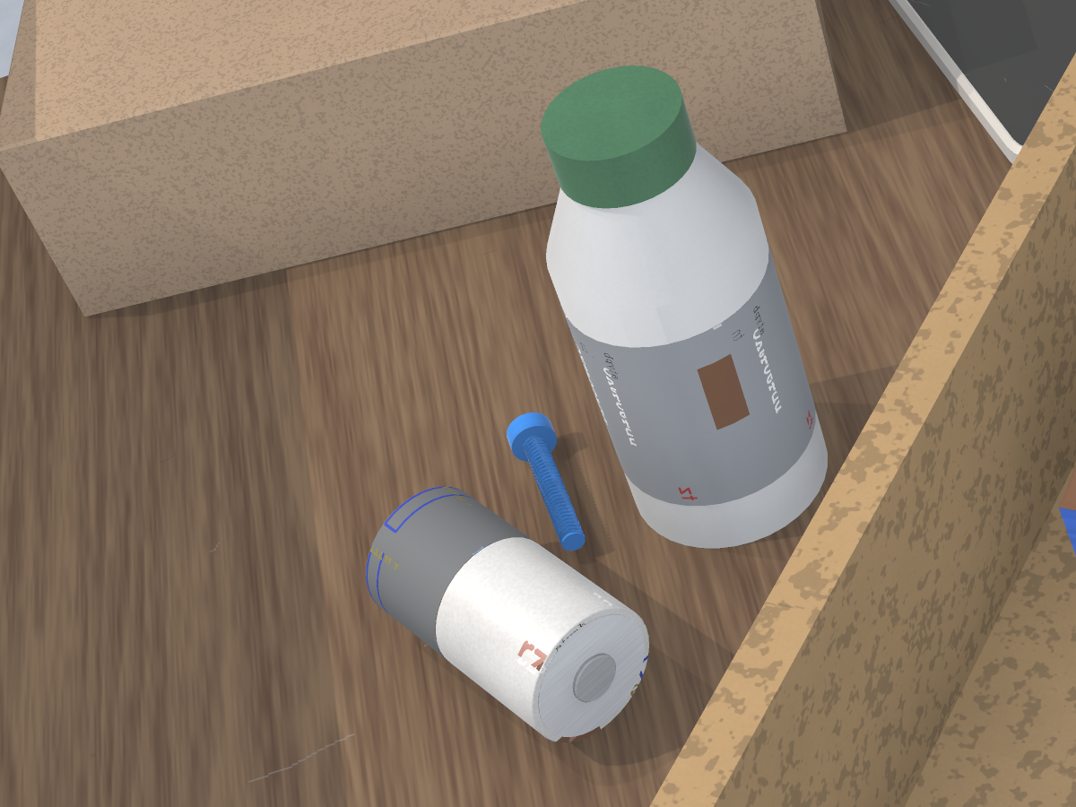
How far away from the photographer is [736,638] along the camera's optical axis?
53.2 centimetres

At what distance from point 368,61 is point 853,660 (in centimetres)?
24.2

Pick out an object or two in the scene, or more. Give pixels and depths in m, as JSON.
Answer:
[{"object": "battery", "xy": [507, 613], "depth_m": 0.513}, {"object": "bottle", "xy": [678, 315], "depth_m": 0.501}]

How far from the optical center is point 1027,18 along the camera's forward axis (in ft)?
2.107

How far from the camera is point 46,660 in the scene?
58.8 centimetres

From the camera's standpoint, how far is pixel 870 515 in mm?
446

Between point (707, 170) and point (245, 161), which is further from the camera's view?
point (245, 161)

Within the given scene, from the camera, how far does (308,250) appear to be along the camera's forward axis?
66.5cm

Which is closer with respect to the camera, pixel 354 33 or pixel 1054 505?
pixel 1054 505

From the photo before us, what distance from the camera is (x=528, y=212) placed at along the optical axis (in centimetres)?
65.7

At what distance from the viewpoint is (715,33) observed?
61.9 centimetres

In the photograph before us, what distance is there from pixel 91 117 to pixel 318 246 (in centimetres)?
7.2

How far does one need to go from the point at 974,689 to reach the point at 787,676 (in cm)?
8.9

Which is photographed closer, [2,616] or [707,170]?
[707,170]

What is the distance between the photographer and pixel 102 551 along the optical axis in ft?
2.001

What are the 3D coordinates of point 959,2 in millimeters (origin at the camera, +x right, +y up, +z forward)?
(115, 110, 655)

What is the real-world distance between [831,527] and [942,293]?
6.3cm

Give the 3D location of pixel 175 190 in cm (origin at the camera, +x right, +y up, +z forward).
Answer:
(-9.8, 5.8, 64.8)
